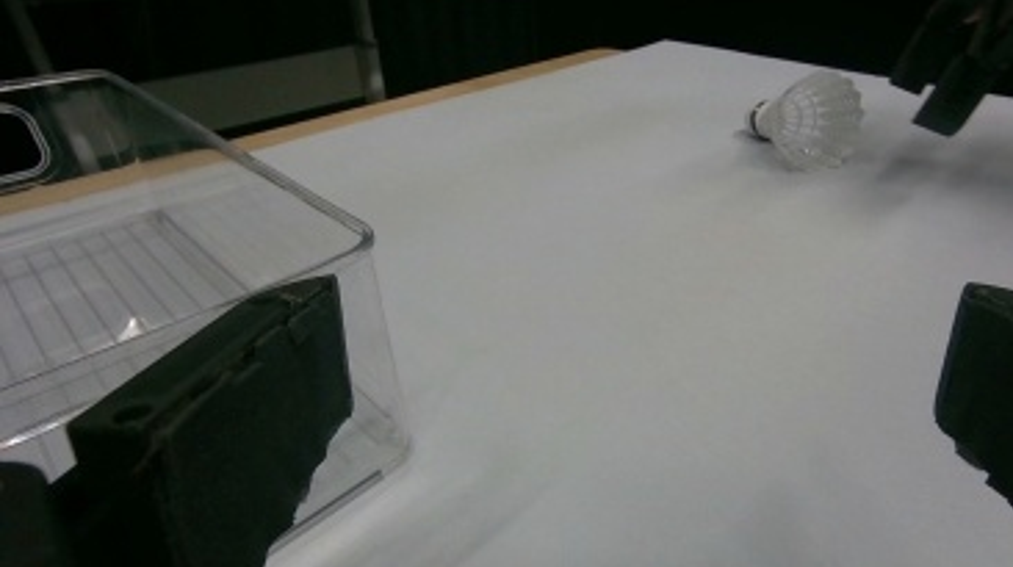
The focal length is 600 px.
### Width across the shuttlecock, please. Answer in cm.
6.1

